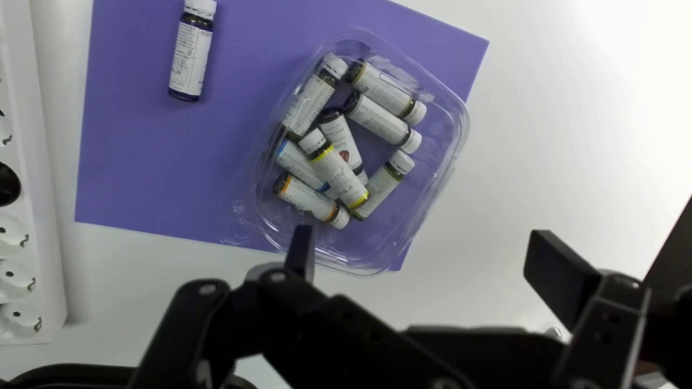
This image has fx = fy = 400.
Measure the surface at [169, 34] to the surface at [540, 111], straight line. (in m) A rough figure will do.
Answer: 0.37
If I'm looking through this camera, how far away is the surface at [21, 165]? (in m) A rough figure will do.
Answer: 0.30
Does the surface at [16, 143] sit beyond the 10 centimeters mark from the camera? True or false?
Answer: True.
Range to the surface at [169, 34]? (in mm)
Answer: 317
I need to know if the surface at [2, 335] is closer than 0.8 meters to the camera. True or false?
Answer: True.
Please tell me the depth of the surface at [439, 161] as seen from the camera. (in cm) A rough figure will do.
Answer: 42
